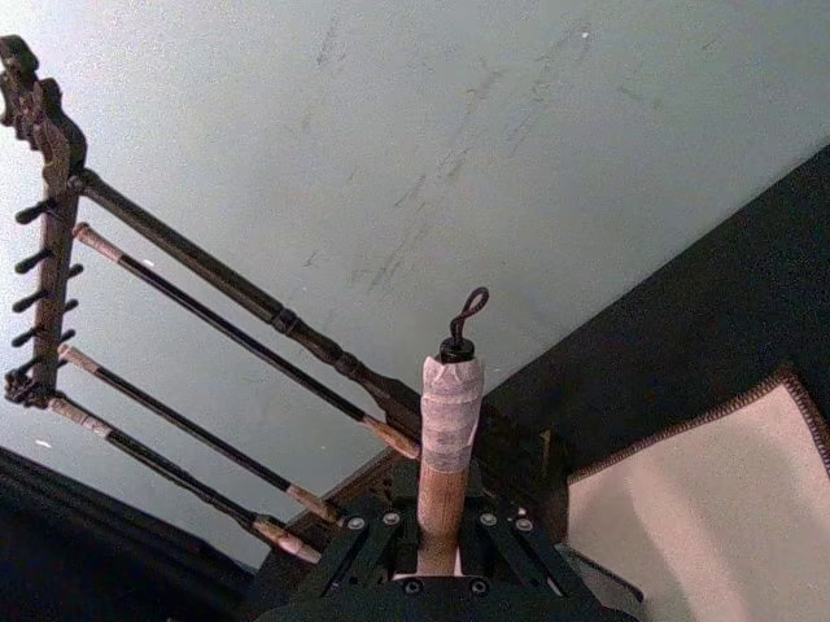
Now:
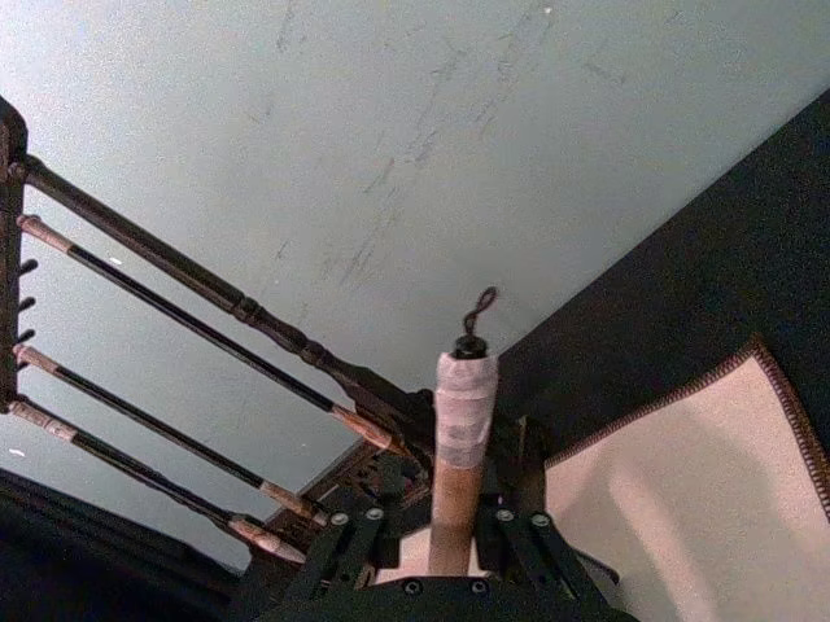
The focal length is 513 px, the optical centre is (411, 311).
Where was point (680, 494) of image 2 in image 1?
[706, 516]
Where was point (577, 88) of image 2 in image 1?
[610, 110]
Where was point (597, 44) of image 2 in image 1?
[631, 68]
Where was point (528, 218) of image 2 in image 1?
[556, 234]
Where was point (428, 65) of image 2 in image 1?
[464, 84]
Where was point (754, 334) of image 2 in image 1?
[784, 363]
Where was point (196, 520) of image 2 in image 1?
[219, 519]
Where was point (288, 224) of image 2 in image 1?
[319, 234]
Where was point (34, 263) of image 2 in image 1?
[80, 268]
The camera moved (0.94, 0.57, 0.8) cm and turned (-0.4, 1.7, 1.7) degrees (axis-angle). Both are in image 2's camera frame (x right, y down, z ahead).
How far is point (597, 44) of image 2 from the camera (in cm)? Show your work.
Match in image 1: (631, 68)
Lens distortion: small
Without the rotation = (631, 68) rotated by (0.4, -1.7, -1.7) degrees = (607, 60)
Shift in y = 60 - 44 = 16 px
Pixels from centre = 60 - 311 = -251 px
Depth = (focal length * move down - pixels from centre * move ahead) / shift = (513 * 0.57 - (-251) * 0.8) / 16 = (292.41 - (-200.8)) / 16 = 493.21 / 16 = 30.8 cm
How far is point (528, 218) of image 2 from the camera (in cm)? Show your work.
Match in image 1: (556, 234)
Lens distortion: small
Without the rotation = (556, 234) rotated by (0.4, -1.7, -1.7) degrees = (537, 227)
Shift in x = 537 - 528 = 9 px, too small to triangulate
Depth by eye: about 38.6 cm
